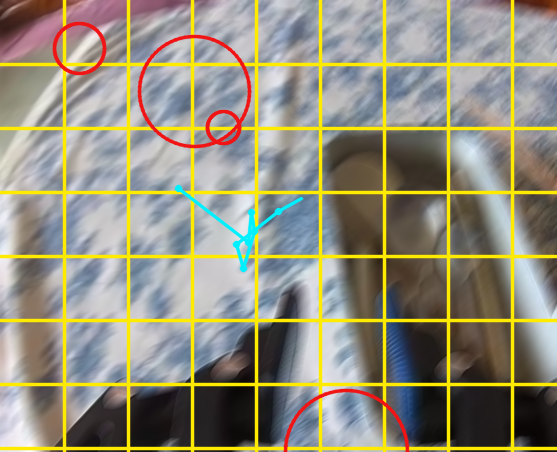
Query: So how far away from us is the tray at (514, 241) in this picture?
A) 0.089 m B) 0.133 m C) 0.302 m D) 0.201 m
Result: D) 0.201 m
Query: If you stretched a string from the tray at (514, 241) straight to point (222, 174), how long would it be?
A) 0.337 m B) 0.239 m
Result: B) 0.239 m
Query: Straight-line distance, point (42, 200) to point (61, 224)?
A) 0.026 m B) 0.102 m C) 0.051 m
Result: C) 0.051 m
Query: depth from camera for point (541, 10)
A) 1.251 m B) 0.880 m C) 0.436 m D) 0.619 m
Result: D) 0.619 m
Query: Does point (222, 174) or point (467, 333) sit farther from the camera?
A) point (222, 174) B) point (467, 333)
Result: A) point (222, 174)
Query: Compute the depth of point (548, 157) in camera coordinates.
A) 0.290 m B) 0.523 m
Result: A) 0.290 m
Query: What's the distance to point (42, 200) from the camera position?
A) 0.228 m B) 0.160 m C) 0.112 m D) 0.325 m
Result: D) 0.325 m
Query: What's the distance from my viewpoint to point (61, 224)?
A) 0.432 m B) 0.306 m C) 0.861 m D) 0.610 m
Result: B) 0.306 m
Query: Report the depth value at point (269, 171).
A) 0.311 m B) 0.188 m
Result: A) 0.311 m
